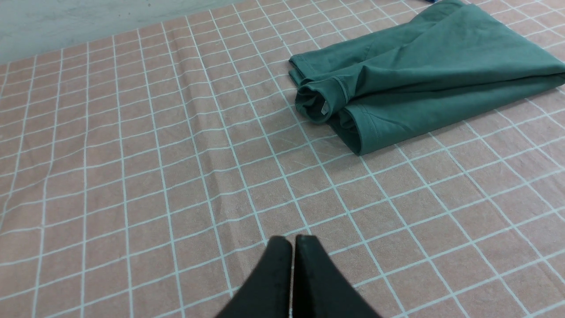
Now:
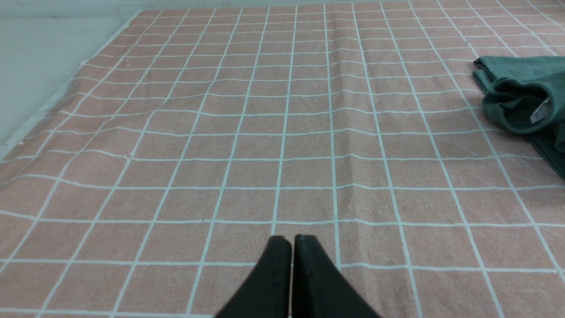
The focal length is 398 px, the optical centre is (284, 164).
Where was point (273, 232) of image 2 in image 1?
[173, 249]
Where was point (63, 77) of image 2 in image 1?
out of view
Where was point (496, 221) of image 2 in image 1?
[312, 191]
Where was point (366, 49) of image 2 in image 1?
[207, 66]
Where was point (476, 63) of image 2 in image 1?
[290, 62]
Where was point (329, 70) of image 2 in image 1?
[182, 95]
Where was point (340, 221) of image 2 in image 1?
[217, 225]
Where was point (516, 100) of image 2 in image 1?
[313, 98]
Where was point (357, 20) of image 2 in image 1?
[194, 35]
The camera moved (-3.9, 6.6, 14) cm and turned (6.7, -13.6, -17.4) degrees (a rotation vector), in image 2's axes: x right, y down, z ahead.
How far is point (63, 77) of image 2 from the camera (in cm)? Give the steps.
Same point in image 1: out of view, so can't triangulate
Estimated depth ~ 54.4 cm
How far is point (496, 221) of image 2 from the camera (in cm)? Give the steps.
Same point in image 1: (312, 191)
Lens distortion: small
Without the rotation = (312, 191) rotated by (-6.7, 13.6, 17.4) degrees = (393, 263)
Shift in x = 393 - 496 = -103 px
Pixels from centre = 393 - 284 = 109 px
Depth = (focal length * move right - pixels from centre * move ahead) / shift = (398 * (-3.9) - 109 * 14) / (-103) = (-1552.2 - 1526) / (-103) = -3078.2 / (-103) = 29.9 cm
